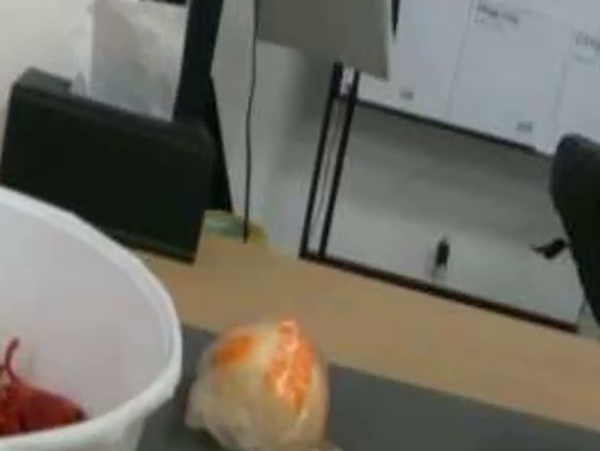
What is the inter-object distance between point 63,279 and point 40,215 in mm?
30

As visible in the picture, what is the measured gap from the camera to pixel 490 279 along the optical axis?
3.549 meters

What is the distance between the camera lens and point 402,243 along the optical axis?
343.1cm

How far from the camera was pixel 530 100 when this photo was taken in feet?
10.593

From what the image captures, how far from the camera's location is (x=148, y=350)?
1.053ft

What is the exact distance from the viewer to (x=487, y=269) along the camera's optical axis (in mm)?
3535

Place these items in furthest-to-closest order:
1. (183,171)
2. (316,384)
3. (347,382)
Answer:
1. (183,171)
2. (347,382)
3. (316,384)

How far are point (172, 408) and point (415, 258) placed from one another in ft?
9.999

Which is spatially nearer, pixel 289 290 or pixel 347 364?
pixel 347 364

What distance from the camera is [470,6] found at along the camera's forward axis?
3108mm

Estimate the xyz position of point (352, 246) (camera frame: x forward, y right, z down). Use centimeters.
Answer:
(338.5, 22.0, 6.5)

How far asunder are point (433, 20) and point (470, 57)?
0.645 ft

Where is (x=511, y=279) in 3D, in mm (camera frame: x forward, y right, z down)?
(3569, 949, 180)

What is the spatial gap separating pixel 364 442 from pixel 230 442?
0.119 m

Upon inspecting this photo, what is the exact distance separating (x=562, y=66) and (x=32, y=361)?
3152mm

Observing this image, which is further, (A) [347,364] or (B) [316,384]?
(A) [347,364]

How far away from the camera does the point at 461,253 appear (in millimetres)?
3494

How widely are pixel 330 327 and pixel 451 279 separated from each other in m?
2.889

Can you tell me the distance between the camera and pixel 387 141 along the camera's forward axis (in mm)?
3321

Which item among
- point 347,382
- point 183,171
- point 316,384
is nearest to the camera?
point 316,384

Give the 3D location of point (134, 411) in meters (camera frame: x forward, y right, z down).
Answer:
(0.240, -0.054, 0.045)

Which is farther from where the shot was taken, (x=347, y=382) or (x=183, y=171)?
(x=183, y=171)

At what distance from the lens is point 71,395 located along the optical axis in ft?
1.177
